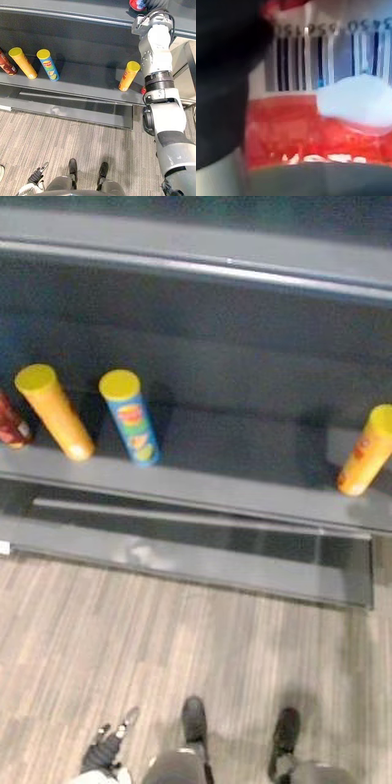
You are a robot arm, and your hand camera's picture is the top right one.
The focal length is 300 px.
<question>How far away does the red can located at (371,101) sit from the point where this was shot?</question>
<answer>Around 8.4 cm.</answer>
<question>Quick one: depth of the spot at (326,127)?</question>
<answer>Maybe 8.9 cm.</answer>
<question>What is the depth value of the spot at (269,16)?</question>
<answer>Depth: 8.6 cm.</answer>
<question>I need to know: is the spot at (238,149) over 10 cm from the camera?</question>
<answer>No</answer>
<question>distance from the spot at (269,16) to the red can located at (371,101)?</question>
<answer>Straight line: 3.8 cm.</answer>
